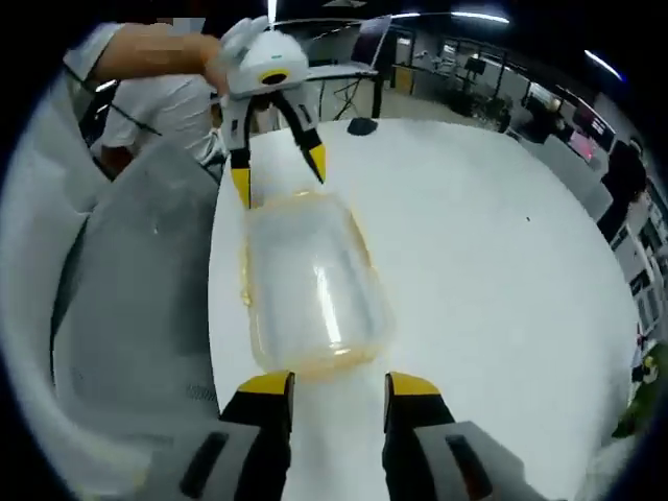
Given the spot at (498, 236) and the spot at (394, 85), return the one farther from the camera.
spot at (394, 85)
Given the spot at (469, 335) and the spot at (171, 200), return the one farther from the camera.
spot at (171, 200)
Given the spot at (454, 219) and the spot at (373, 327), return the one farther from the camera.
spot at (454, 219)
For this image, determine the depth of the spot at (488, 213). In inches, please.
12.7
distance the spot at (171, 200) and the spot at (488, 213)
In inches, please.
21.5
